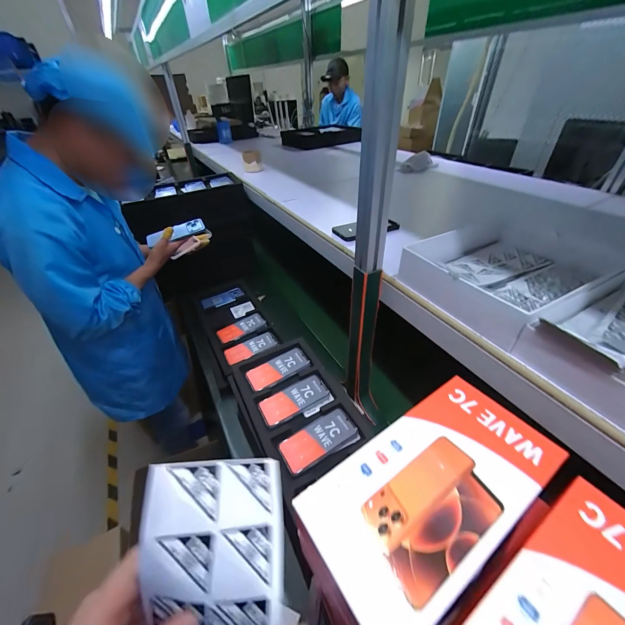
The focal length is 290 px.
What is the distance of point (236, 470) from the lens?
0.657ft

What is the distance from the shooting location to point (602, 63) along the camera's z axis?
138.6 cm

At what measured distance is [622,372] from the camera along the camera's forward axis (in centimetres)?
29.7

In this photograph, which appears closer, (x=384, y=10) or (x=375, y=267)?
(x=384, y=10)

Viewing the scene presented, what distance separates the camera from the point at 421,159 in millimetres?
1256

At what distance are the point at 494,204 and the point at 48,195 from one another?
125.4 cm

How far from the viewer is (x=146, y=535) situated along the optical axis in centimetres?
17.3

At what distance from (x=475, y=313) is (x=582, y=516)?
0.966ft

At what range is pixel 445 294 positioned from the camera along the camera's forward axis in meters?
0.476

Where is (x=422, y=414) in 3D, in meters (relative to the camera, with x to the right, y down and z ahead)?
(0.092, 0.085, 0.243)

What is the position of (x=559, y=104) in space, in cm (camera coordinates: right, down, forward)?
(133.4, -112.6, 156.8)

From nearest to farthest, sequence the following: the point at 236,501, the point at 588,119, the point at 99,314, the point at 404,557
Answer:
the point at 404,557, the point at 236,501, the point at 99,314, the point at 588,119

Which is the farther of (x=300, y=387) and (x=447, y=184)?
(x=447, y=184)

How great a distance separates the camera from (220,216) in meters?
1.210

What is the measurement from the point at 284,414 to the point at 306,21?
2261 mm

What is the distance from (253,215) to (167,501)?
46.75 inches

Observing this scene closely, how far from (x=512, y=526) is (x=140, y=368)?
98.7 cm

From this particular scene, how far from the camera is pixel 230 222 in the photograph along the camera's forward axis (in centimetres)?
124.5

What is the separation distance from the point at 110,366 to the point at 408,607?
96.8 centimetres

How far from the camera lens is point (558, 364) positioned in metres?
0.356

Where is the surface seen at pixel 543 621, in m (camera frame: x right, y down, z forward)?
(0.119, 0.158, 0.149)

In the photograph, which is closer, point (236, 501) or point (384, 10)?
point (236, 501)

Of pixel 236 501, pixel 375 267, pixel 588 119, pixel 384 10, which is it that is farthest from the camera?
pixel 588 119
